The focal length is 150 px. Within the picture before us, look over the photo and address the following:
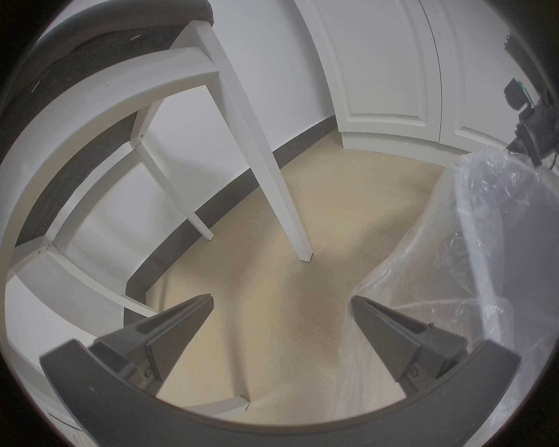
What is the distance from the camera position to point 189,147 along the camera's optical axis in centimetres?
43.0

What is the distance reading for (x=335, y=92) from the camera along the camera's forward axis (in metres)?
0.440

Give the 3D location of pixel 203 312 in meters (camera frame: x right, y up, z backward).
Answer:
(-0.048, -0.055, -0.080)

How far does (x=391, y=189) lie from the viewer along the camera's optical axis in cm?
37.7

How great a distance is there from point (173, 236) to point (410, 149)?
3.045 ft

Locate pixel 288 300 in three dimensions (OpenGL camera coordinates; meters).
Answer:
(0.018, -0.154, -0.286)

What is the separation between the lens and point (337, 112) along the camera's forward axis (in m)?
0.503

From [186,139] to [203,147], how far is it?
6.9 centimetres

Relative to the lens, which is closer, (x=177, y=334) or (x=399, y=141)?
(x=177, y=334)

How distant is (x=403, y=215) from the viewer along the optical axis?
308mm

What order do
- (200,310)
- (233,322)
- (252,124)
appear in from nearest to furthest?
1. (200,310)
2. (252,124)
3. (233,322)

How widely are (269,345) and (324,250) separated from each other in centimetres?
23.2

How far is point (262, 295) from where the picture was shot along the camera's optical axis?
31.2cm

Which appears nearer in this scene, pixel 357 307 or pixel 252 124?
pixel 357 307

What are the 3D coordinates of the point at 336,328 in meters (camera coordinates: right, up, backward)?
(0.099, -0.179, -0.219)

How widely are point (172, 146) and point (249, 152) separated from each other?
16.69 inches

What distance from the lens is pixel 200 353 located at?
25.2 centimetres

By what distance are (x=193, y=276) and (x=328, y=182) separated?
1.799 ft

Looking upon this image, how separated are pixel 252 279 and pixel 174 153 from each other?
18.30 inches

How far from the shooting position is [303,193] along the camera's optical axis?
1.663ft

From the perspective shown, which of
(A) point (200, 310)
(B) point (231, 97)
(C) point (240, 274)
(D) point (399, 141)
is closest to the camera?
(A) point (200, 310)

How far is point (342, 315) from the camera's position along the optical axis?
0.754 ft

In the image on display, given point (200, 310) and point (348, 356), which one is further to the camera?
point (348, 356)
